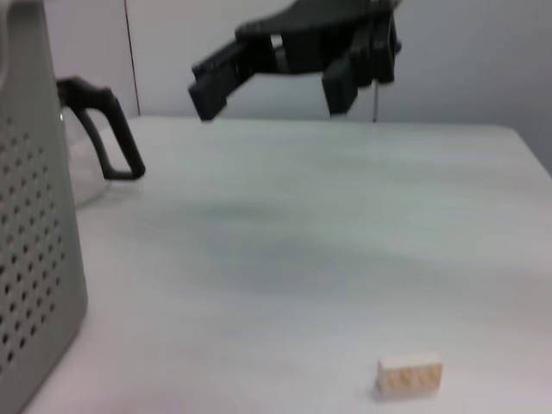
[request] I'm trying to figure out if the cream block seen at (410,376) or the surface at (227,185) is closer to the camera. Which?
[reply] cream block seen at (410,376)
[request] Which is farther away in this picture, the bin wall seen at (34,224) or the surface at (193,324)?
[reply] surface at (193,324)
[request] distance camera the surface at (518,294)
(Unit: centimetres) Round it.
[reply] 35
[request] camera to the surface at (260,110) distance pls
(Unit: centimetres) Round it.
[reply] 86
